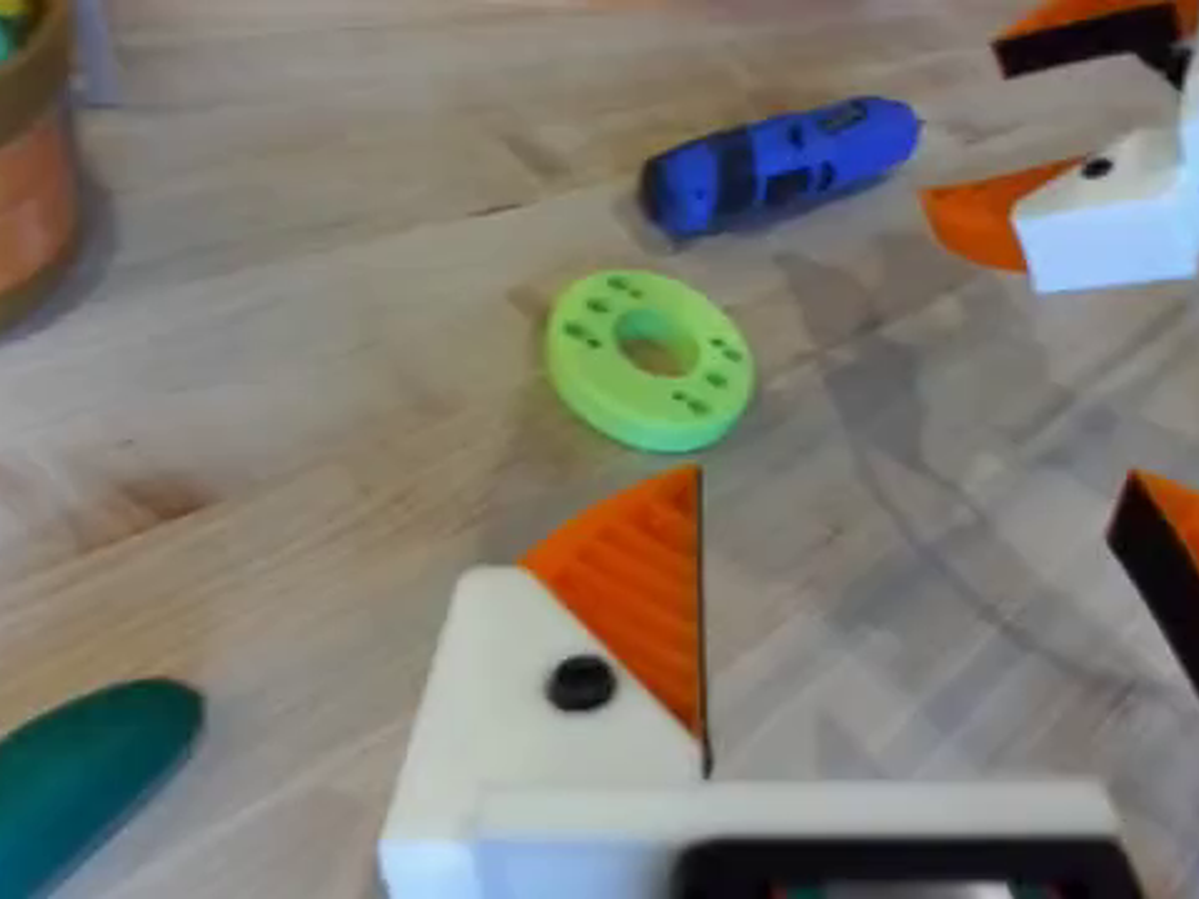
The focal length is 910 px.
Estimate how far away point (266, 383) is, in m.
0.33
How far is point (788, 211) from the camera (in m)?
0.51
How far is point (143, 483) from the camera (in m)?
0.29
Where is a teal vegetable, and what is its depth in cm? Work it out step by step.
Pixel: (38, 797)
Opposite edges: (6, 736), (93, 846)
Apparent size = sqrt((93 - 6)**2 + (846 - 736)**2) = 140 px
Actual size ~ 3.4 cm
Depth = focal length * actual size / apparent size = 910 * 3.4 / 140 = 22.1 cm
